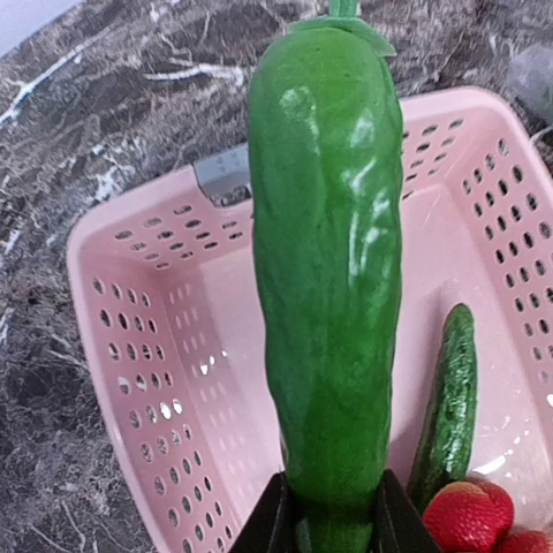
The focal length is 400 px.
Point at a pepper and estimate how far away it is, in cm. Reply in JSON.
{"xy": [325, 108], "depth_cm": 5.9}
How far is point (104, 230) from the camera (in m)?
0.149
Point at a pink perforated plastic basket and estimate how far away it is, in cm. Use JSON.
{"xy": [168, 313], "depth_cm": 21.8}
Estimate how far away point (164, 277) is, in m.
0.215
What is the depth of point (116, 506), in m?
0.197
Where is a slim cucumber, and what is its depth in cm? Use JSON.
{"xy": [445, 446], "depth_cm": 18.1}
